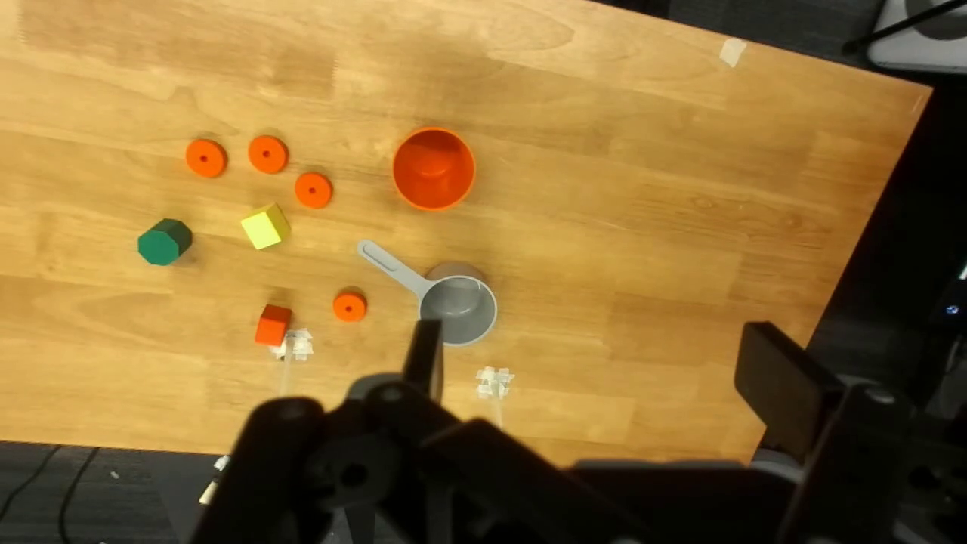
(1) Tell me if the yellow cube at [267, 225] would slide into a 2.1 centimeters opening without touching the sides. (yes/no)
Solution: no
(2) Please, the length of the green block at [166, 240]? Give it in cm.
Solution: I'd say 5.1 centimeters.
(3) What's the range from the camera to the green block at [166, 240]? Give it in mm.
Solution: 546 millimeters or so.
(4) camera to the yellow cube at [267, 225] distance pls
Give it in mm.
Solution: About 562 millimeters.
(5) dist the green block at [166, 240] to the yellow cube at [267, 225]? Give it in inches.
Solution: Close to 3.8 inches.
